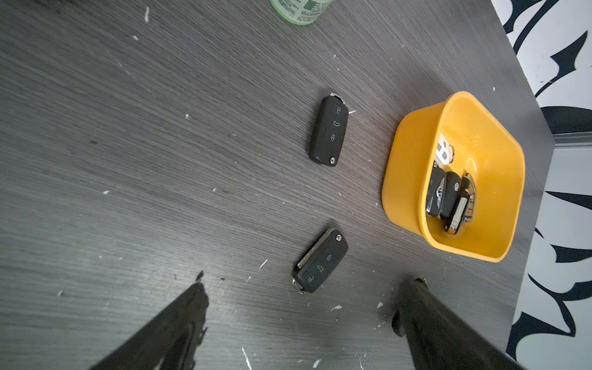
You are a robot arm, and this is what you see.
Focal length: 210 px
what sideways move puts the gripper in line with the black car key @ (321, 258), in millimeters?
right by 21 mm
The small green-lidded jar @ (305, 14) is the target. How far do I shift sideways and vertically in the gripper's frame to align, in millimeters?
right by 4 mm; up by 127 mm
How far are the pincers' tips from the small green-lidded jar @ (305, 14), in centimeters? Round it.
21 cm
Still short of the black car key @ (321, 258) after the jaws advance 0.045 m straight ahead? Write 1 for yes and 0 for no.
1
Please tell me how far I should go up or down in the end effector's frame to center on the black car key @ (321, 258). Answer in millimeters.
down by 74 mm
